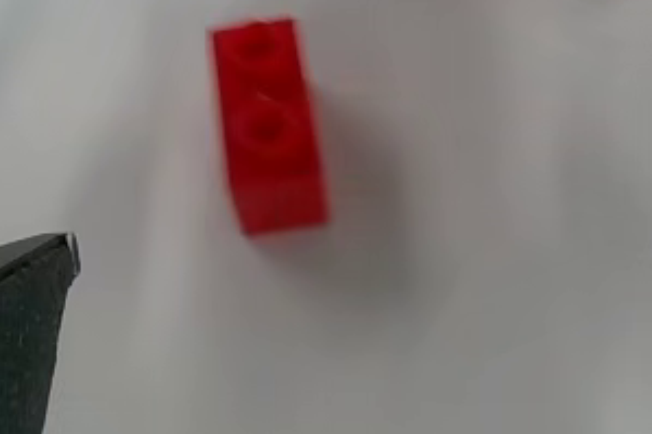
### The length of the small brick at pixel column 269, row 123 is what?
3.9 cm

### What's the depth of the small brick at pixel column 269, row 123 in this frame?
15.1 cm

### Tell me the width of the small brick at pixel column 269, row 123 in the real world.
1.6 cm

